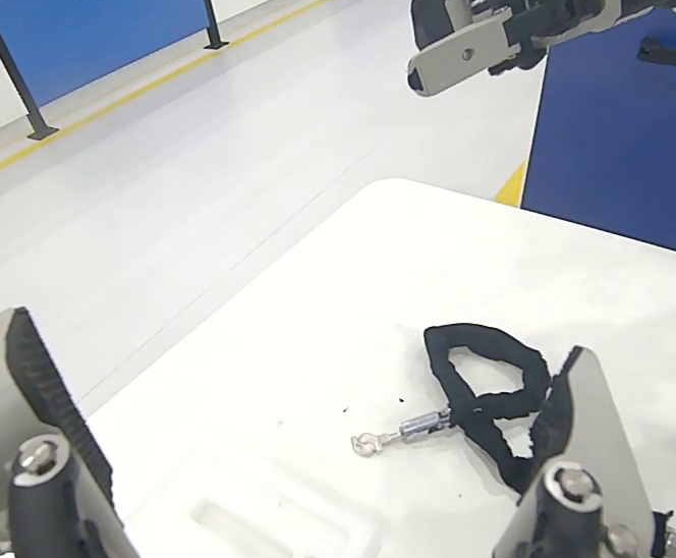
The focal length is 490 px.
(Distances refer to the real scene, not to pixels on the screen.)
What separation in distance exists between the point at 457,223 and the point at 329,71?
8.041 feet

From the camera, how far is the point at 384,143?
7.172ft

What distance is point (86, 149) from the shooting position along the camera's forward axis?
250.1cm

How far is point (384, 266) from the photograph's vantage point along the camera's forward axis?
2.163 feet

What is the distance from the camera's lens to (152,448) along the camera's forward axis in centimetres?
46.8

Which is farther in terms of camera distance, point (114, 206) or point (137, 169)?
point (137, 169)

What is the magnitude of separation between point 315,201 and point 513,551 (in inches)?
73.13

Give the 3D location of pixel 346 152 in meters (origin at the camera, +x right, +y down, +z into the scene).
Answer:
(0.036, -0.543, 2.157)

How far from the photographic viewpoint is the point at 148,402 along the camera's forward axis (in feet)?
1.68

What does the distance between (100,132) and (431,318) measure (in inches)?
103.53

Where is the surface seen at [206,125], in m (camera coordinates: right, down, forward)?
(-0.679, -0.787, 2.543)

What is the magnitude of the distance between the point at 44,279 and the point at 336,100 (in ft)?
5.41

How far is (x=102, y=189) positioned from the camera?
7.075ft

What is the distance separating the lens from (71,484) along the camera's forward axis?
72mm

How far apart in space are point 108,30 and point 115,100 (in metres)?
0.38

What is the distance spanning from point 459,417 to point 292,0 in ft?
14.36

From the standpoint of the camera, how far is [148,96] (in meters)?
2.97

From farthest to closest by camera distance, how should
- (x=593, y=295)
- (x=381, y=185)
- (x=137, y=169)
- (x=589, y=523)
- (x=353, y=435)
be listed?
(x=137, y=169), (x=381, y=185), (x=593, y=295), (x=353, y=435), (x=589, y=523)

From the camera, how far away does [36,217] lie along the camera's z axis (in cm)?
204.1

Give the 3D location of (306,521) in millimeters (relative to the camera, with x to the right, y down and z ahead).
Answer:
(-24, 193, 369)

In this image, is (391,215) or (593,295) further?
(391,215)

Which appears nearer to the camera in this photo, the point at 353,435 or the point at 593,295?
the point at 353,435

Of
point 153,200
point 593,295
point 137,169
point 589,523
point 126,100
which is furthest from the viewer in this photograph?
point 126,100
